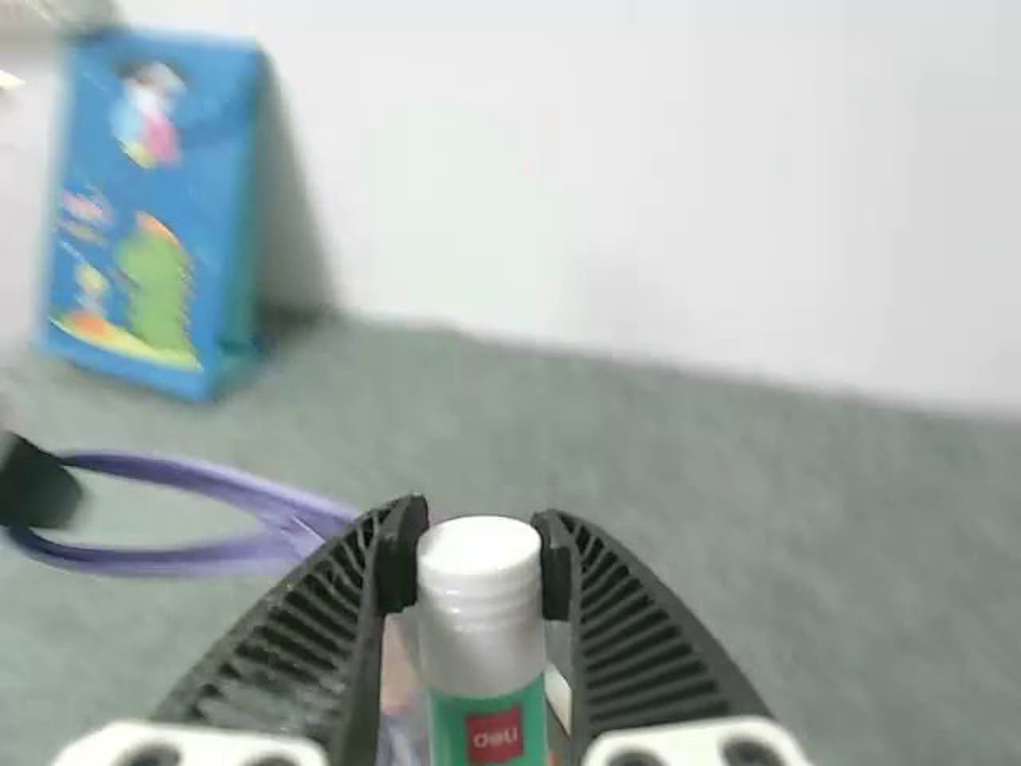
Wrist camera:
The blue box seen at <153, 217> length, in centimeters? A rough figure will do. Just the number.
27

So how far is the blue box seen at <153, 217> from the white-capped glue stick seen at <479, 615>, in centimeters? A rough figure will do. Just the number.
55

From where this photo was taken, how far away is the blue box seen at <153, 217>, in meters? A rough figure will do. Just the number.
0.56

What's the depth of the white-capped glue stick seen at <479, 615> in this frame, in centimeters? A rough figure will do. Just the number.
11

